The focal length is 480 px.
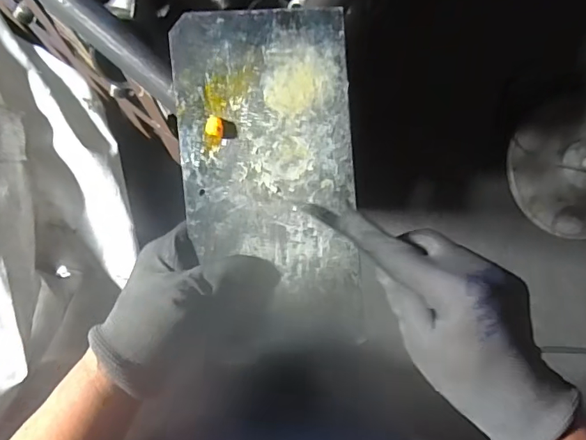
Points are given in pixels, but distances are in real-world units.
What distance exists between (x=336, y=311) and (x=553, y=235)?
1.11 m

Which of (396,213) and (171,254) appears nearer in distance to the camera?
(171,254)

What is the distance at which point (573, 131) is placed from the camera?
47.62 inches

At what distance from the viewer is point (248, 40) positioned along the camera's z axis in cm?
31.8

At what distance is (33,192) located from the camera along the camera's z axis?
2.716 feet

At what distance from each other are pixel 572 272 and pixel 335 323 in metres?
1.16

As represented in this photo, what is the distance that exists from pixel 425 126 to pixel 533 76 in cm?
32.8

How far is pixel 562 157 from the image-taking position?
1.21 m

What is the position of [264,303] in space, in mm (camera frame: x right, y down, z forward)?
(-19, 57, 327)

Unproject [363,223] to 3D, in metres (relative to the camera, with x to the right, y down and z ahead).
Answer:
(0.043, 0.002, 0.292)

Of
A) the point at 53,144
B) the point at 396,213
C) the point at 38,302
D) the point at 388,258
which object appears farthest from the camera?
the point at 396,213

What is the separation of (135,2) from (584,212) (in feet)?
3.92

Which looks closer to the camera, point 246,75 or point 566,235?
point 246,75

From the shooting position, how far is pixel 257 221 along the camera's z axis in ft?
1.08

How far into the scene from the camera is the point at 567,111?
3.996 ft

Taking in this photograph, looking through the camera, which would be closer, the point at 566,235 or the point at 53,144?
the point at 53,144

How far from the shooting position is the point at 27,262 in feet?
2.58

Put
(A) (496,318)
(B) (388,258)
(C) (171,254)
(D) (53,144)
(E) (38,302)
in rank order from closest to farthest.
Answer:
(A) (496,318), (B) (388,258), (C) (171,254), (D) (53,144), (E) (38,302)

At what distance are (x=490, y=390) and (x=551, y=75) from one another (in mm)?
1201

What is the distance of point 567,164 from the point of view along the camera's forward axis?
120.9 cm

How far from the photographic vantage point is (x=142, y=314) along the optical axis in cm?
29.5

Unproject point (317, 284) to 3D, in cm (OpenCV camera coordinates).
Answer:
(1.7, 4.6, 34.0)

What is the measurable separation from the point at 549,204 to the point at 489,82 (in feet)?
1.13
